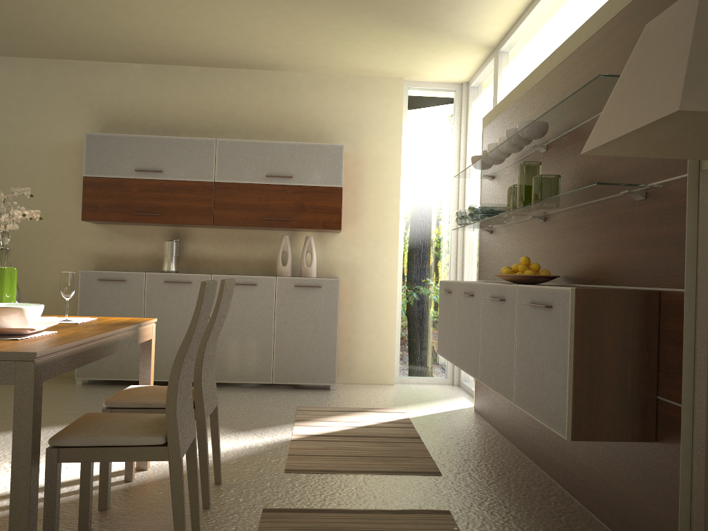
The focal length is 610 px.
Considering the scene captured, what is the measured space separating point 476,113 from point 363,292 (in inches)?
79.4

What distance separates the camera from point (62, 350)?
2.09 meters

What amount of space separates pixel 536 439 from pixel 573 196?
5.20 ft

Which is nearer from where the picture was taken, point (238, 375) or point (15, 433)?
point (15, 433)

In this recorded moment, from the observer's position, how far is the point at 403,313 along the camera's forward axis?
607 centimetres

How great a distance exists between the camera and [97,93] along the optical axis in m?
5.80

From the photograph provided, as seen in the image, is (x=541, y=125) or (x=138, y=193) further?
(x=138, y=193)

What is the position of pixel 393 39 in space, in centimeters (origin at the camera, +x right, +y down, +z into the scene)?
(32, -185, 504)

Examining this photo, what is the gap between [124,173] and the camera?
216 inches

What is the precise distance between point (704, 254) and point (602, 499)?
155 centimetres

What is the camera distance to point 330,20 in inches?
185

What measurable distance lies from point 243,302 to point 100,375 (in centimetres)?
141

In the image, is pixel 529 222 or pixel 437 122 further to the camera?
pixel 437 122

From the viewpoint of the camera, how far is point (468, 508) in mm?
2823

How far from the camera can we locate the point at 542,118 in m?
2.93

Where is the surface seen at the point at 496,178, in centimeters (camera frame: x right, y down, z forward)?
(104, -64, 451)

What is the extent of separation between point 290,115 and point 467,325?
308 cm

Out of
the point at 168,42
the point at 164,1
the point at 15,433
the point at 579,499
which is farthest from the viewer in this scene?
the point at 168,42

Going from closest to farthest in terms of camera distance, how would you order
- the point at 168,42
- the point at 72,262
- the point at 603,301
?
1. the point at 603,301
2. the point at 168,42
3. the point at 72,262

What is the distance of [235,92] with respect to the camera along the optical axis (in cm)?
588

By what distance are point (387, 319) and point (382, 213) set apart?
103 cm

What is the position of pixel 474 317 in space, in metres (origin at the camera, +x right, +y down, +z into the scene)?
(0.72, 0.31, 3.66)

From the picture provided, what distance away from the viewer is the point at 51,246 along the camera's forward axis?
5761mm
